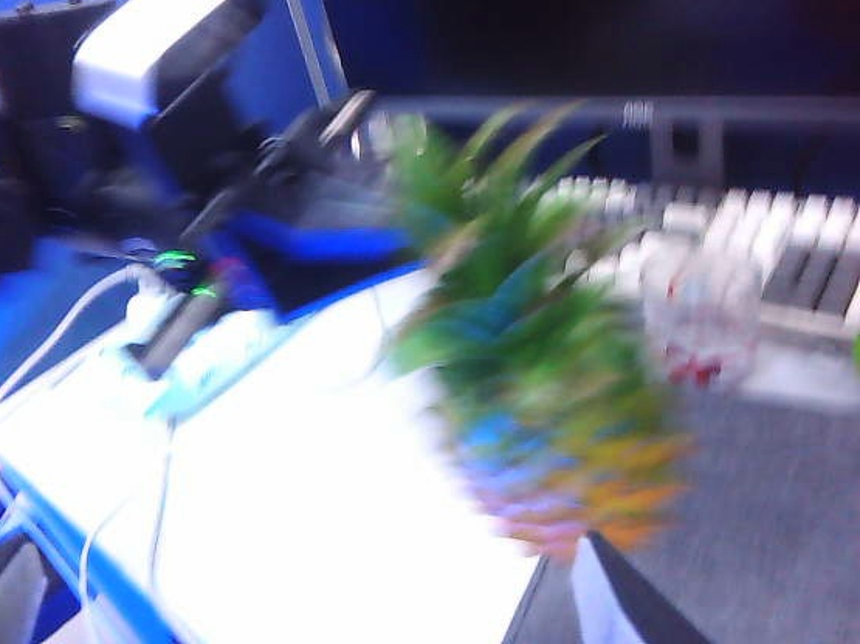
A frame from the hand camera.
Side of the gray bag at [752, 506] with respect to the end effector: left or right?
right
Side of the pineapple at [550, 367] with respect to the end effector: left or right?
right
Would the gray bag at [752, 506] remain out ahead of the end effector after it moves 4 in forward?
Yes.
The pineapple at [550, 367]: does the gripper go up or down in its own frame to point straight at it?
down
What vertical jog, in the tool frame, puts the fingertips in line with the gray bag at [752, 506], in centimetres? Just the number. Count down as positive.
25.3
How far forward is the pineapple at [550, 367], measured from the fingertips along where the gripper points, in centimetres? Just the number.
12.7
